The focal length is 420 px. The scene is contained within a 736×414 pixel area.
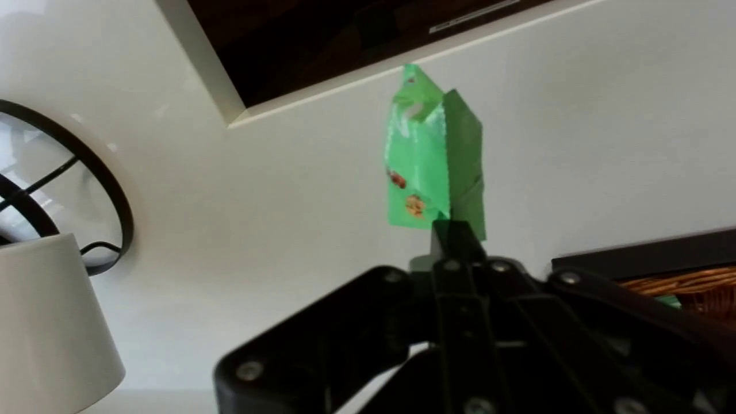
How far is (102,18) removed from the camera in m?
0.305

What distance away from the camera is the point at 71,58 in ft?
1.073

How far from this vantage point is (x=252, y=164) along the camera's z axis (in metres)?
0.359

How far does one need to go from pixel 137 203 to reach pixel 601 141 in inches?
15.85

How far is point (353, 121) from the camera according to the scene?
1.059 ft

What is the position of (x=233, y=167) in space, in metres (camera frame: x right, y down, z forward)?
(-0.119, -0.036, 0.362)

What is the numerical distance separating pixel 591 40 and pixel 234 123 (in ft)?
0.863

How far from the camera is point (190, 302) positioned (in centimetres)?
47.9

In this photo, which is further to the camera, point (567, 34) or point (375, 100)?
point (375, 100)

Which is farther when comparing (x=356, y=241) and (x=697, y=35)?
(x=356, y=241)

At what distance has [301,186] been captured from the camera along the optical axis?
0.364 m

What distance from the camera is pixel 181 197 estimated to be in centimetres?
39.0

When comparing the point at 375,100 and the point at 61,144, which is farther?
the point at 61,144

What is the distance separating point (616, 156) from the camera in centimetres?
30.9

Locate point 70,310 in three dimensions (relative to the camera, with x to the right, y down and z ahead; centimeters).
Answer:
(-19.4, 6.6, 27.2)

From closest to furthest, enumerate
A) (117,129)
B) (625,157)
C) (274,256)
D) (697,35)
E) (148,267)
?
(697,35) → (625,157) → (117,129) → (274,256) → (148,267)

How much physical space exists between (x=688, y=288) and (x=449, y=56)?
0.835ft

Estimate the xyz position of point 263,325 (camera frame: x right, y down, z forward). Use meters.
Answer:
(-0.122, 0.132, 0.478)

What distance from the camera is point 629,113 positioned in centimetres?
29.0

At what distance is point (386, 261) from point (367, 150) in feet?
0.375

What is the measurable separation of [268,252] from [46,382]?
0.642 feet

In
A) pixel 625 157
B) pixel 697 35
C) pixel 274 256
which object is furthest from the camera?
pixel 274 256

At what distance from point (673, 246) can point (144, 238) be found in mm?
479
